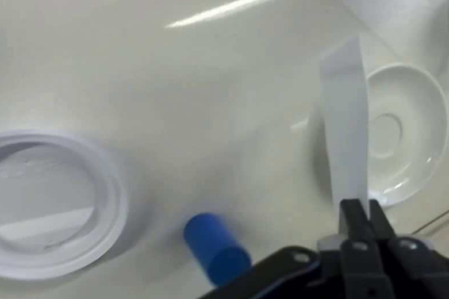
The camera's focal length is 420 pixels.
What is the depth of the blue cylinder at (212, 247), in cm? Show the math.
True size ≈ 2.8 cm
Edge pixels: (196, 258), (233, 235)
Apparent size = sqrt((233 - 196)^2 + (258 - 235)^2) = 44 px
Distance from the camera = focal length * true size / apparent size = 420 * 2.8 / 44 = 26.7 cm
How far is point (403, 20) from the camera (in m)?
0.338
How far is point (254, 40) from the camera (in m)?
0.288
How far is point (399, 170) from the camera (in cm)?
37.0
